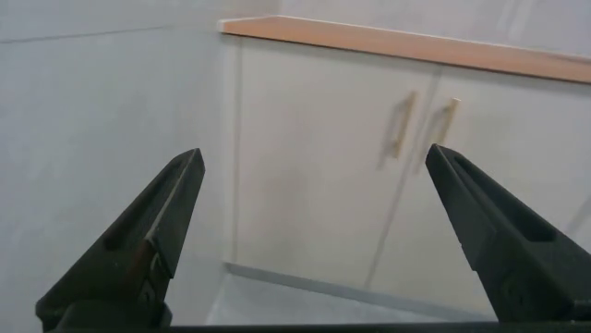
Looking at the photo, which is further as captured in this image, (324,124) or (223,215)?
(223,215)

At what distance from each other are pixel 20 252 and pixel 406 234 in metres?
0.739

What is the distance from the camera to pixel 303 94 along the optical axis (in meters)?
0.631

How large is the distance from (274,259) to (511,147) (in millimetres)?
643

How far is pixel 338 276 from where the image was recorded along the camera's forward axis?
0.871 metres

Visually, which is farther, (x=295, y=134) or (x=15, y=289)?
(x=295, y=134)

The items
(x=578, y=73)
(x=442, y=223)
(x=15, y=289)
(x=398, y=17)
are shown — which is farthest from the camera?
(x=398, y=17)

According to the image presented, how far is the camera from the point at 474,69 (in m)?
0.563

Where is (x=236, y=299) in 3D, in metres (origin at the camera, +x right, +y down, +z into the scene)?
(-0.177, 0.390, 0.928)

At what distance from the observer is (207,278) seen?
30.98 inches

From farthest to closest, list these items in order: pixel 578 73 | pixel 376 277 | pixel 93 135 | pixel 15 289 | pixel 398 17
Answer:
pixel 398 17
pixel 376 277
pixel 578 73
pixel 93 135
pixel 15 289

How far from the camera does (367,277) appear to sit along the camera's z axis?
2.825ft

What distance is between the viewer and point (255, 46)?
23.62 inches

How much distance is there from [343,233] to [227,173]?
0.339 metres

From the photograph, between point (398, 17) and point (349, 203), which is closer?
point (349, 203)

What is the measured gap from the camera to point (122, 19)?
363 millimetres

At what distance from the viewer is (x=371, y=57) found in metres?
0.578

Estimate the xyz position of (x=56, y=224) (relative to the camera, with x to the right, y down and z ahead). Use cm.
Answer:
(-25.0, 5.4, 31.4)

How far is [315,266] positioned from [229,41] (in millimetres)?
624

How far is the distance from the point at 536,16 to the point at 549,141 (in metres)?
0.644

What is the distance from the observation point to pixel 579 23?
0.913 m

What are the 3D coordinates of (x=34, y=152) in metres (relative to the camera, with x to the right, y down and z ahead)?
(-0.244, -0.020, 0.279)

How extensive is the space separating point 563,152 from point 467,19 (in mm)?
619
